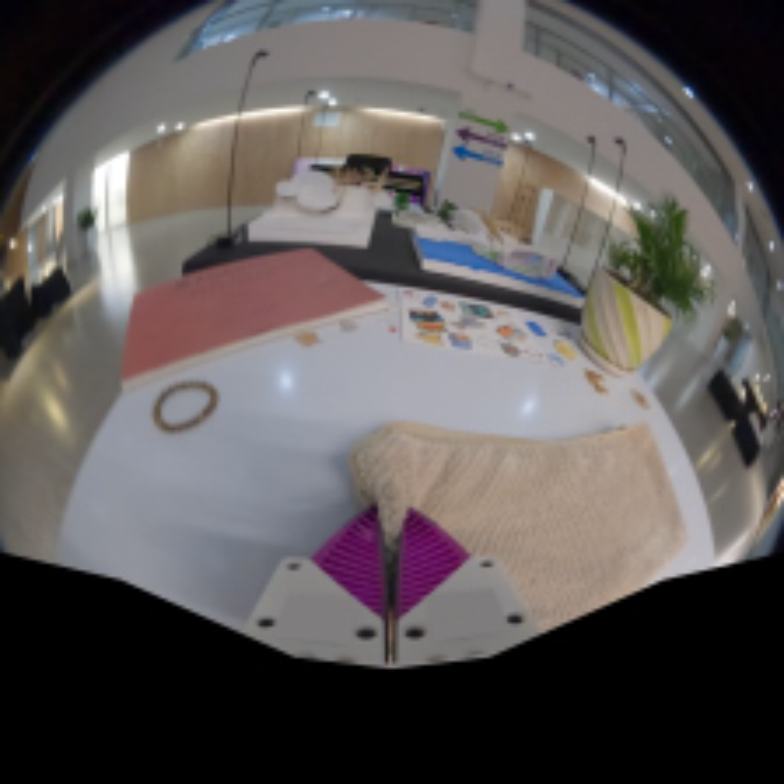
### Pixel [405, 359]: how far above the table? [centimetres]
It's 0.0 centimeters up.

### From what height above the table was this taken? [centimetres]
It's 21.1 centimeters up.

